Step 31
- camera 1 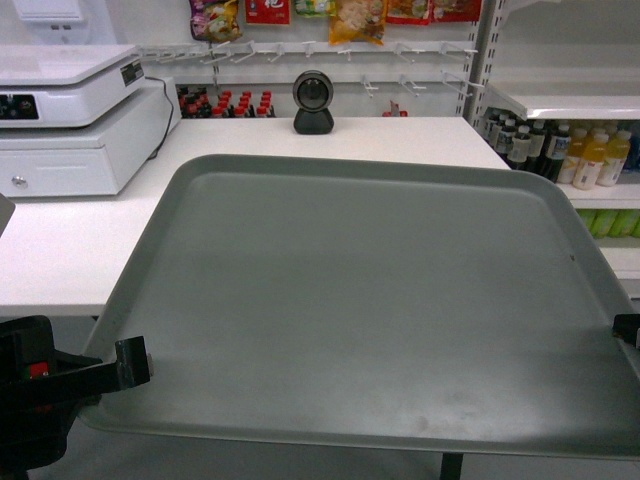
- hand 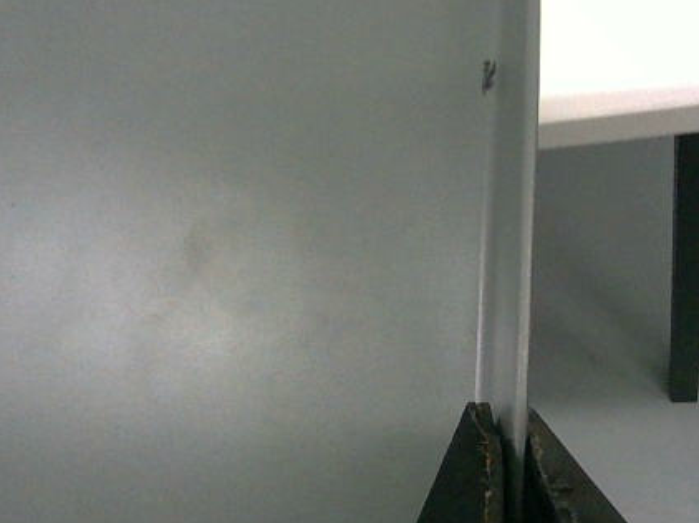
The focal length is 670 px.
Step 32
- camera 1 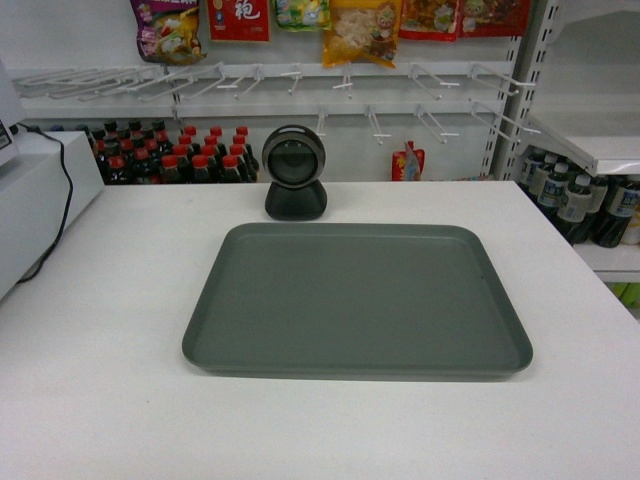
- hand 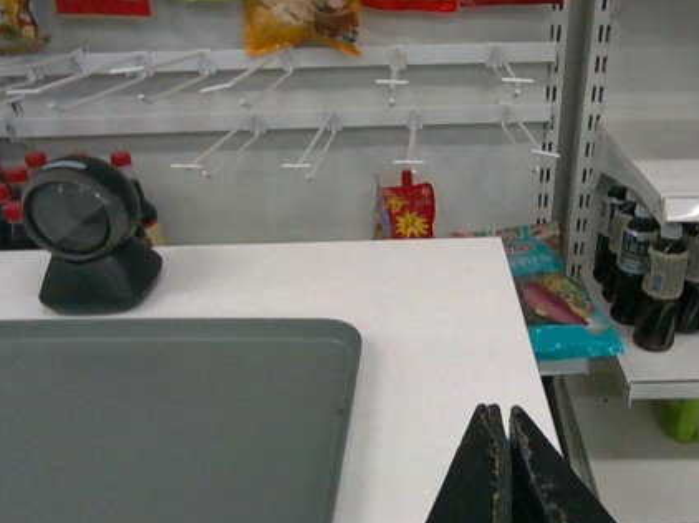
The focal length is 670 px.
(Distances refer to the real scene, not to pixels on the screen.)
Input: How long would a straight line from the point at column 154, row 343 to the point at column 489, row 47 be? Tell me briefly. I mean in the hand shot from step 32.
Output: It comes to 0.724 metres.
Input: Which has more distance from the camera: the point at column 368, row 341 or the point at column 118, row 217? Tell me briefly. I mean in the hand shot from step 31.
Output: That's the point at column 118, row 217.
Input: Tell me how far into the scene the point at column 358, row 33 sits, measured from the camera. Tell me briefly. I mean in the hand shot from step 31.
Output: 0.136 metres from the camera.
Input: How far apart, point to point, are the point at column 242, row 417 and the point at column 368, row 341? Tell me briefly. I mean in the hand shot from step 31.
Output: It comes to 0.026 metres.
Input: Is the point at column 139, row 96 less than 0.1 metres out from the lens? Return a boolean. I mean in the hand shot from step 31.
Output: False
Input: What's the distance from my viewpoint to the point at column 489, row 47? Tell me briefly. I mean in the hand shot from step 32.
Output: That's 1.034 metres.
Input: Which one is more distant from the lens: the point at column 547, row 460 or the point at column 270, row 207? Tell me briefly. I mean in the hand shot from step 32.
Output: The farther one is the point at column 270, row 207.
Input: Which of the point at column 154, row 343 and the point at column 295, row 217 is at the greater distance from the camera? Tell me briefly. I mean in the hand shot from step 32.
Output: The farther one is the point at column 295, row 217.
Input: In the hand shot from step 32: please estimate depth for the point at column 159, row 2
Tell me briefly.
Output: I'd say 1.048 metres.
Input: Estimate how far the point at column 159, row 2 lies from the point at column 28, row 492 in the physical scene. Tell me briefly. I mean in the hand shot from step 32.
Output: Looks like 0.812 metres.
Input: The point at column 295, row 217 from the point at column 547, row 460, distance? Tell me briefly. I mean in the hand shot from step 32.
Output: Roughly 1.139 metres.
